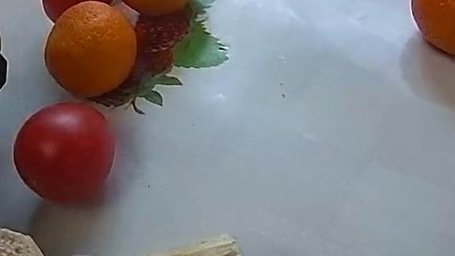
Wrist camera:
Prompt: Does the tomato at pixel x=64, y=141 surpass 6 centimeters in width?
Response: no

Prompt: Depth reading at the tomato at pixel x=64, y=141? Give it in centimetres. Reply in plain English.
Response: Relative to the camera, the tomato at pixel x=64, y=141 sits at a depth of 15.3 centimeters.

